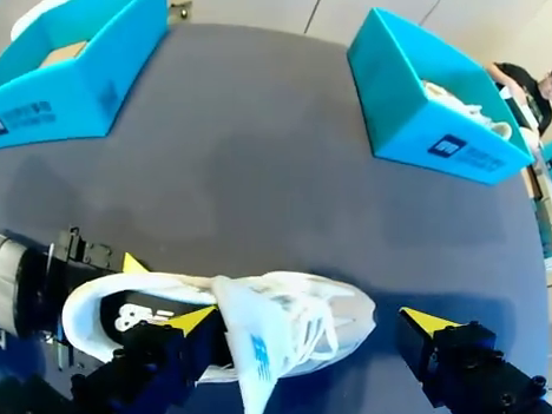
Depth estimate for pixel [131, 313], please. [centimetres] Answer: It's 18.9 cm away.
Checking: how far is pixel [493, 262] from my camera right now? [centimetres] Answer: That's 34.5 cm.
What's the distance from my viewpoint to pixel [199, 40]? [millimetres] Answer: 402 mm from the camera.
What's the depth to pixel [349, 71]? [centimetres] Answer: It's 44.5 cm away.
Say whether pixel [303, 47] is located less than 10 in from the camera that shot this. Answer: No.
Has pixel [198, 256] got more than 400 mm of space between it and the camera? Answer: No.
